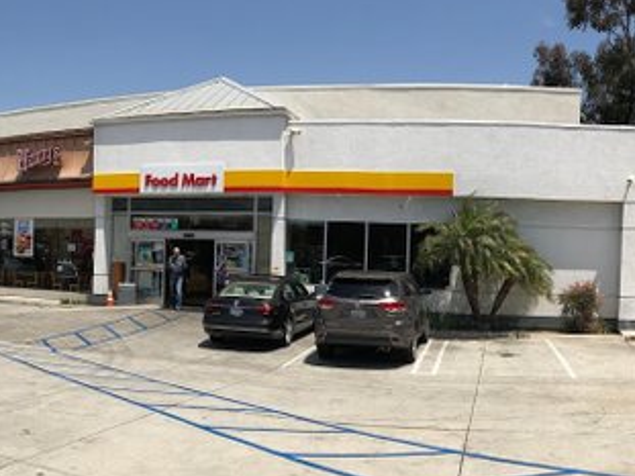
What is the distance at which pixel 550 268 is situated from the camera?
73.6ft

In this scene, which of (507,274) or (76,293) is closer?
(507,274)

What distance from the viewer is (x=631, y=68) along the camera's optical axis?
4343 cm

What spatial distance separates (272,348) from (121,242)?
31.9 feet

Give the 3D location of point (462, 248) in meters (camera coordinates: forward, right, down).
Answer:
(20.55, 3.45, 0.27)

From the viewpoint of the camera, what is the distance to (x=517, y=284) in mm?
22272

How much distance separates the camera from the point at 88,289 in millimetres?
27227

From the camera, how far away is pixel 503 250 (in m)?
20.6

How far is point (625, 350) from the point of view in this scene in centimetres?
1959

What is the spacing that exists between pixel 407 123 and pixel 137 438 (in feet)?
51.2

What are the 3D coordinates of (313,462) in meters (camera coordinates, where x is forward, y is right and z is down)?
(8.17, -0.04, 2.25)

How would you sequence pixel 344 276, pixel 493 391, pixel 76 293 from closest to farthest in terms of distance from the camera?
pixel 493 391, pixel 344 276, pixel 76 293

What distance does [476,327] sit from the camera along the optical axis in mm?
22304

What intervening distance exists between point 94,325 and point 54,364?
6331mm

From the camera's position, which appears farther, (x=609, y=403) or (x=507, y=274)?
(x=507, y=274)

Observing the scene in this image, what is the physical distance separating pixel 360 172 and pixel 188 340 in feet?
23.8

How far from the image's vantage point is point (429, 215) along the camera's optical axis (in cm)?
2305

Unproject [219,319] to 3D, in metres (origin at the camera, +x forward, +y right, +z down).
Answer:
(17.31, -2.09, 1.74)

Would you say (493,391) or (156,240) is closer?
(493,391)

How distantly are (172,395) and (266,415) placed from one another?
184cm

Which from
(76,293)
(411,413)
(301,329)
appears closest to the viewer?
(411,413)

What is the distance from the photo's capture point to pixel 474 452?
357 inches

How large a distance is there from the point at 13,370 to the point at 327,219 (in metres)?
12.1
